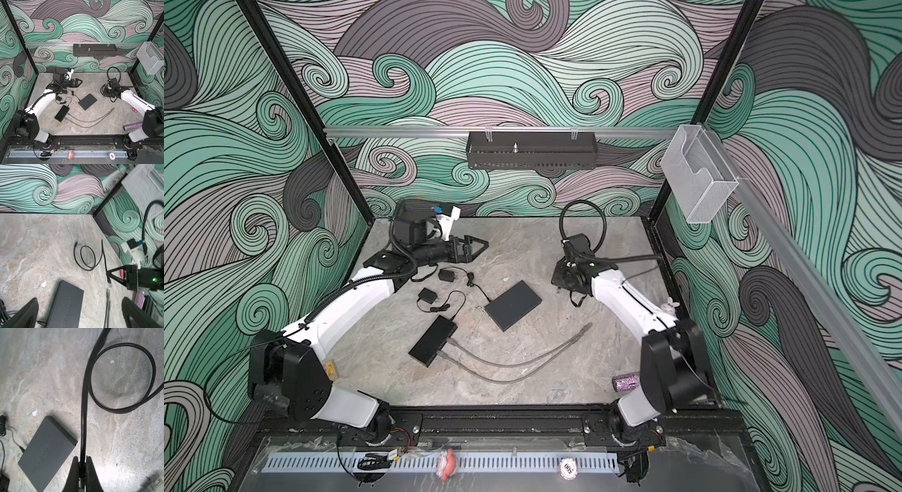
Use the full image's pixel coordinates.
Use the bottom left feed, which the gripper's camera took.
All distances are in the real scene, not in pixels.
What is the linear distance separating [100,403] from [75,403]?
0.065 meters

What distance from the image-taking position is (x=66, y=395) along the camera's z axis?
242 millimetres

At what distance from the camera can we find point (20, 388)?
0.970 ft

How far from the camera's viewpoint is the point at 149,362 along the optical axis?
184 mm

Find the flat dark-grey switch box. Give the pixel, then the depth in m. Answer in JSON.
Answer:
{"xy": [48, 451], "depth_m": 0.229}

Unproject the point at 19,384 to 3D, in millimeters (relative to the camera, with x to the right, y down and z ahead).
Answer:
(-203, -79, 297)

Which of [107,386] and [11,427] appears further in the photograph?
[11,427]

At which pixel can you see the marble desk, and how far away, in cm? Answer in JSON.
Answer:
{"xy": [146, 441], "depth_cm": 18.5}

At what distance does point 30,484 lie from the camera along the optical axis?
0.279 m

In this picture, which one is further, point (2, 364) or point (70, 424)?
point (2, 364)

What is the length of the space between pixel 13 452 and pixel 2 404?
0.158m

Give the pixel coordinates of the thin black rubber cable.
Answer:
[84,413]

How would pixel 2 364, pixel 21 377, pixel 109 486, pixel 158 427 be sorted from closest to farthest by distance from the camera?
pixel 158 427 < pixel 109 486 < pixel 21 377 < pixel 2 364

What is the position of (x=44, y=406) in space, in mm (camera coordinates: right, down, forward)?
(-106, -10, 265)

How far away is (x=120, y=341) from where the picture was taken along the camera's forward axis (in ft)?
0.661

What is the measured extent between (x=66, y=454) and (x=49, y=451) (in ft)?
0.146

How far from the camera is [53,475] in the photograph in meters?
0.224

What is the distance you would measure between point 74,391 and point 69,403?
0.108 feet

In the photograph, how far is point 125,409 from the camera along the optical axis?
0.194m

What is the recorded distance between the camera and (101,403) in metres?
0.213
